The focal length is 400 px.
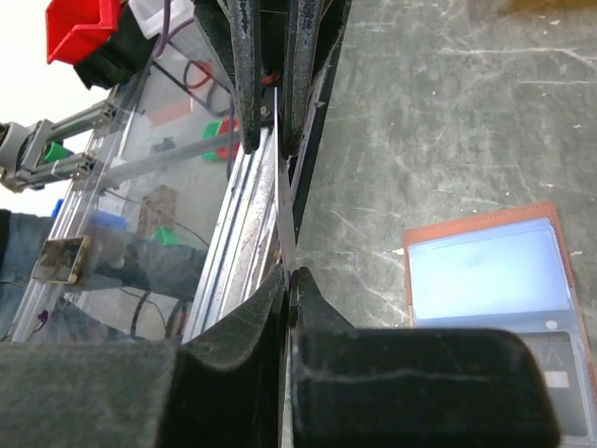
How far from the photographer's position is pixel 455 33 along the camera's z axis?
1.194ft

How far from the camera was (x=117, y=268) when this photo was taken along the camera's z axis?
1.889 ft

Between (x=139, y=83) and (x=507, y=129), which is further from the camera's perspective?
(x=139, y=83)

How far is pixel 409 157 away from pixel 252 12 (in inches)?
9.95

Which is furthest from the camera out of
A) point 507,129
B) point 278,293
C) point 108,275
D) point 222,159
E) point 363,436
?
point 108,275

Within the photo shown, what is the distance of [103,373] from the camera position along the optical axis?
0.032 m

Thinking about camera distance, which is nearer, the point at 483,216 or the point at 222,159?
the point at 483,216

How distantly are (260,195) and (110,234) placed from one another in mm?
317

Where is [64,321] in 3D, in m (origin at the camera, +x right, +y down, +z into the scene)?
(-0.357, 0.149, 0.610)

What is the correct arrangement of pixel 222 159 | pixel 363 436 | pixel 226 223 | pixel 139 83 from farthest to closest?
pixel 139 83, pixel 222 159, pixel 226 223, pixel 363 436

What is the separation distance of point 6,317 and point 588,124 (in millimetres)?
1039

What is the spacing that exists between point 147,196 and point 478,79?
0.476 meters

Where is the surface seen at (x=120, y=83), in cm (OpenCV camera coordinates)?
(-36.9, -29.0, 82.8)

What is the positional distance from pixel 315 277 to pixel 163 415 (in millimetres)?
326

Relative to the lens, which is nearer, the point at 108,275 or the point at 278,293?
the point at 278,293

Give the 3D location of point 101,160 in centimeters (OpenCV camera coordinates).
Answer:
(-37.1, -11.9, 75.7)

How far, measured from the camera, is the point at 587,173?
0.837ft

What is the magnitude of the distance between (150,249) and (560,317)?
0.474m

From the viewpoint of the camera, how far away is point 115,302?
0.545 m

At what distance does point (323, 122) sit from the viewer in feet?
1.398

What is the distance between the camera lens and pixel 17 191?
98.3 centimetres

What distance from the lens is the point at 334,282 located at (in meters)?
0.340

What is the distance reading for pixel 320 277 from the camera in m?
0.351
